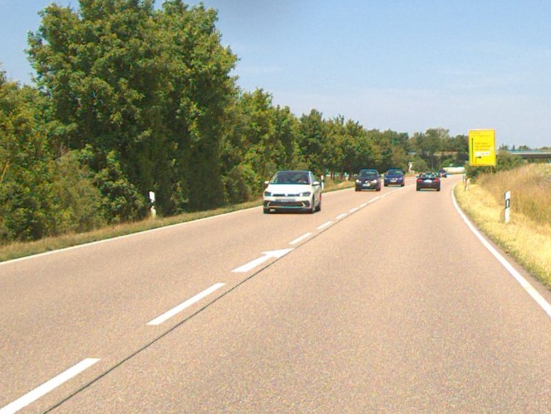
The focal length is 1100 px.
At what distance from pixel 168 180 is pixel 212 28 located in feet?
23.3

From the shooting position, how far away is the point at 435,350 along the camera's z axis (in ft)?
30.7

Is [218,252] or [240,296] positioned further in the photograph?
[218,252]

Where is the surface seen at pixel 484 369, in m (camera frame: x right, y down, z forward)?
(1.61, 1.20, 8.42)

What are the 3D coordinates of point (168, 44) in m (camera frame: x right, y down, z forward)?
(-3.28, -4.79, 34.78)

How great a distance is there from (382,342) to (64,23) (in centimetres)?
2463

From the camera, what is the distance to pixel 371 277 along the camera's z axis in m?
15.8

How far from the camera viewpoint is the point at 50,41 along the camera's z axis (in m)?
35.6

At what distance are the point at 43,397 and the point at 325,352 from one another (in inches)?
101

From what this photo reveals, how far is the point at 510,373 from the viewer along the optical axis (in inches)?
327

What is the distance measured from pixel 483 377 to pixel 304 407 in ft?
5.33

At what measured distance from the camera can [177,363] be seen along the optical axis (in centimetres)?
899

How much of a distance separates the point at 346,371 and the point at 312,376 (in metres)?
0.30

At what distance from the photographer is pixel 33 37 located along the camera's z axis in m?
35.6

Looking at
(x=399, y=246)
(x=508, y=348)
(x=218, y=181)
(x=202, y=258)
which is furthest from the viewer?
(x=218, y=181)

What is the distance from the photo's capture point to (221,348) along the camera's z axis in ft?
31.5

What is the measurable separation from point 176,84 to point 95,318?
26507mm

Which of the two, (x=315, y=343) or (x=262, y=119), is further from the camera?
(x=262, y=119)

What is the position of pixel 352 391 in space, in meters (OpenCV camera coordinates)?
(0.55, 1.24, 7.84)

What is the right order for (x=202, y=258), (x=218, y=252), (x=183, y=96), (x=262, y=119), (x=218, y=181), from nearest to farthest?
1. (x=202, y=258)
2. (x=218, y=252)
3. (x=183, y=96)
4. (x=218, y=181)
5. (x=262, y=119)

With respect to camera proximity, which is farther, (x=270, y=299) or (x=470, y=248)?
(x=470, y=248)

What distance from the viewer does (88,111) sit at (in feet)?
107

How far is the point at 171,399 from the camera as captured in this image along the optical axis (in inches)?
298
